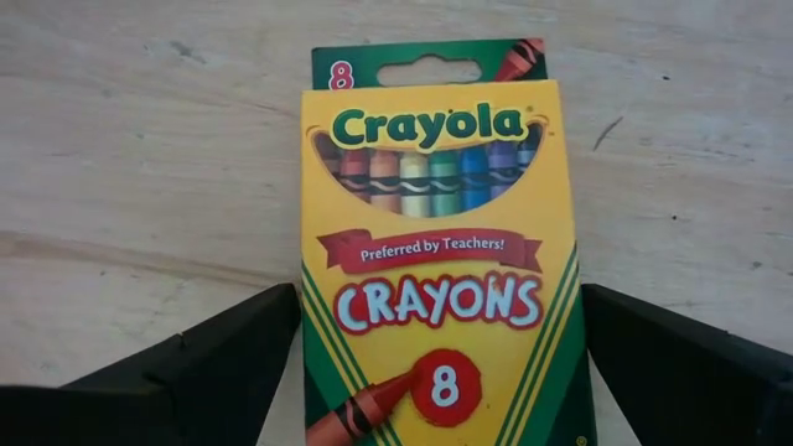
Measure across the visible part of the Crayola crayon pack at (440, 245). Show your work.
Physical size ≈ 6.9 cm
Edge pixels: (303, 251), (574, 241)
Apparent size = sqrt((574 - 303)^2 + (251 - 241)^2) = 271 px
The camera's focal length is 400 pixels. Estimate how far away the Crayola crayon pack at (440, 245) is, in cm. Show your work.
Depth = focal length * physical size / apparent size = 400 * 6.9 / 271 = 10.2 cm
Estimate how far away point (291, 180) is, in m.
0.12
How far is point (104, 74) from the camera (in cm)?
12.2
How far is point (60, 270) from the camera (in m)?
0.11
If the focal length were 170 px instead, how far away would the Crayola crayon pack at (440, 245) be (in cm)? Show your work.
Depth = focal length * physical size / apparent size = 170 * 6.9 / 271 = 4.3 cm
